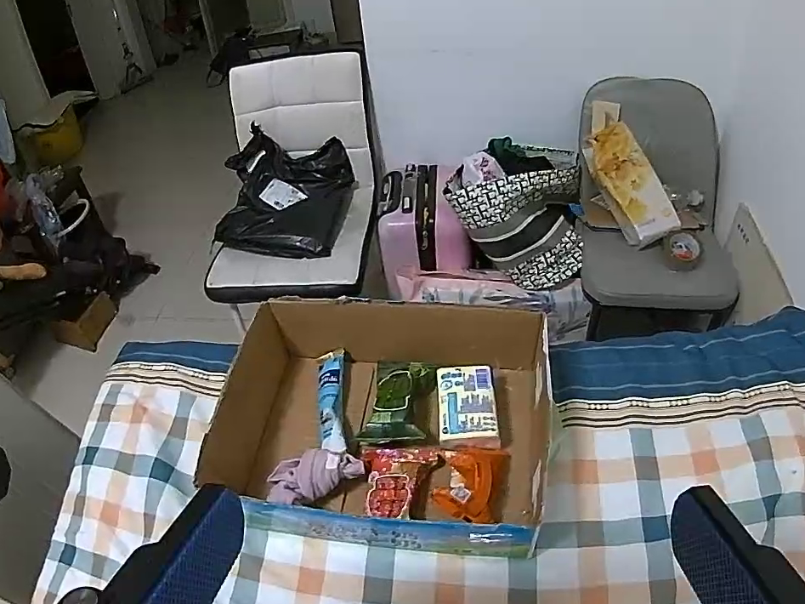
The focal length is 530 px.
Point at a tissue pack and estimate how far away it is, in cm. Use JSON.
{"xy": [470, 407], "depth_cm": 56.2}
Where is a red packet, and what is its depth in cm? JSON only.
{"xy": [393, 483], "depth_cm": 53.2}
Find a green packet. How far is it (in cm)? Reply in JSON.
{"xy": [393, 402], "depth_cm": 57.4}
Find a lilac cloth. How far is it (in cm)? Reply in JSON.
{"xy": [311, 477], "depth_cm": 51.3}
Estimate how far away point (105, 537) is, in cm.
50.0
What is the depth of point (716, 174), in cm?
126.4
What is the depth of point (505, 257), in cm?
125.0
